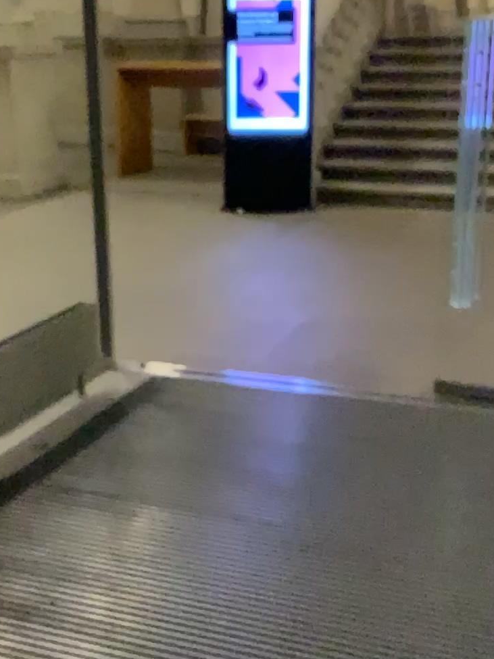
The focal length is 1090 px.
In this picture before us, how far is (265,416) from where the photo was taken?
4366 millimetres

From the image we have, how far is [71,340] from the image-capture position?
4633 millimetres

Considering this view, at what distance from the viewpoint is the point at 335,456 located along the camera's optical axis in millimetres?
3994

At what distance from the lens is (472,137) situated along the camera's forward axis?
174 inches

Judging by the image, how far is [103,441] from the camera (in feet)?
13.6

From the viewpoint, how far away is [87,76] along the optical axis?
4.78 meters

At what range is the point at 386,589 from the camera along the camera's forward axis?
309 centimetres

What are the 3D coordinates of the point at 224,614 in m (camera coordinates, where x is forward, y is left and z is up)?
(2.96, 0.06, -0.78)

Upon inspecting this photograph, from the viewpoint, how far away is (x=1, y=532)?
3.43 m

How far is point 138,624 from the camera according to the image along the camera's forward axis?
2.91 m
